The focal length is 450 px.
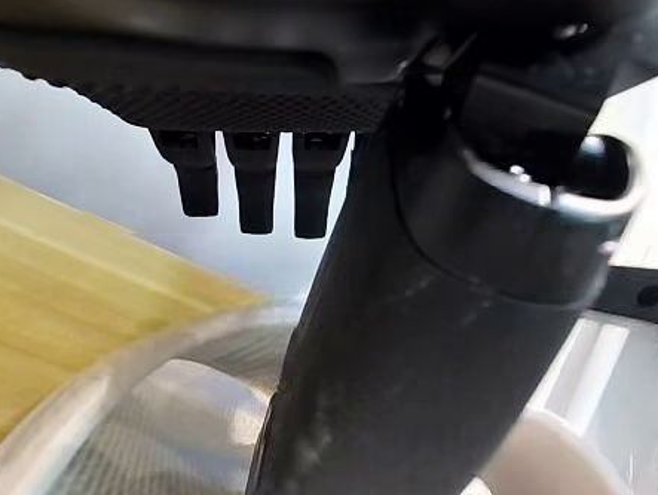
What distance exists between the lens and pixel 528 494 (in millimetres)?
178

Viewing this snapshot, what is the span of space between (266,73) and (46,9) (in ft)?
0.085

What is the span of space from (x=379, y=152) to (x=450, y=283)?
0.021 m

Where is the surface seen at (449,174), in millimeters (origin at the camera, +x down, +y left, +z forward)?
(-9, -15, 58)

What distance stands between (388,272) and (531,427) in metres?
0.140

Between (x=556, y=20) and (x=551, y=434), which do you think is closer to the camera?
(x=556, y=20)

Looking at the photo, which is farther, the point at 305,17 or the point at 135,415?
the point at 135,415

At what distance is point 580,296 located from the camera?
63 millimetres

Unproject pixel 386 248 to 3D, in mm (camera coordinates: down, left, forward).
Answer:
(0, -8, 65)

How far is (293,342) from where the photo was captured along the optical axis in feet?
0.283

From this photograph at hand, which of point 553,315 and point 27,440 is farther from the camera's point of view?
point 27,440

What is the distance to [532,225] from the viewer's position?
0.057 meters

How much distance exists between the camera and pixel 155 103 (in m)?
0.070

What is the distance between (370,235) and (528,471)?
15.6cm

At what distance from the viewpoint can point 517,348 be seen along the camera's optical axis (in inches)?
2.70

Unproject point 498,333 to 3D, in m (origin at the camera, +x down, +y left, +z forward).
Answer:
(0.012, -0.024, 0.067)

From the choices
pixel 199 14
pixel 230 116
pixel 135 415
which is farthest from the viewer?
pixel 135 415

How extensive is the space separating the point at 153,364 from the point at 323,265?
63 millimetres

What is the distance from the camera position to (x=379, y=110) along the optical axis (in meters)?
0.072

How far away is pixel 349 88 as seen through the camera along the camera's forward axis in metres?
0.062

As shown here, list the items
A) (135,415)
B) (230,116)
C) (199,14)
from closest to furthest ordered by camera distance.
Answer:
(199,14) < (230,116) < (135,415)

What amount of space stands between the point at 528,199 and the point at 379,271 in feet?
0.072

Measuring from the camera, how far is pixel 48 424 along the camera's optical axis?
3.66 inches
